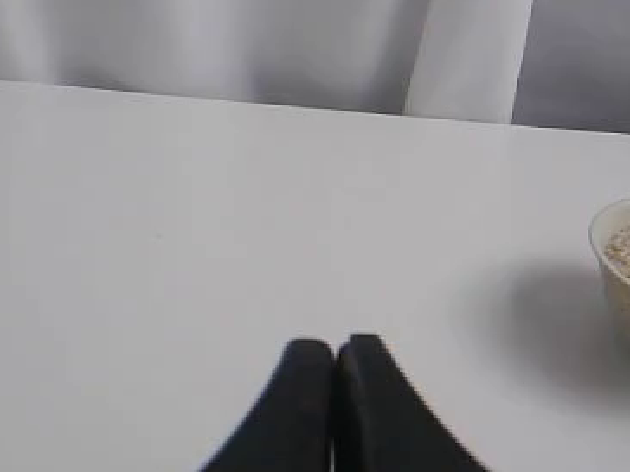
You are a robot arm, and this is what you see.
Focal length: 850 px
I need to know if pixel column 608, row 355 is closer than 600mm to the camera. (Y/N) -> Y
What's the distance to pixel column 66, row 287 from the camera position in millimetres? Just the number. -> 461
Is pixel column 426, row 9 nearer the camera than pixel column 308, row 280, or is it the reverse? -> pixel column 308, row 280
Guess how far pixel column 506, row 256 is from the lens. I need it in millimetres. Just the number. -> 506
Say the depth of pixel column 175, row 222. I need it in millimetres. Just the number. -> 525
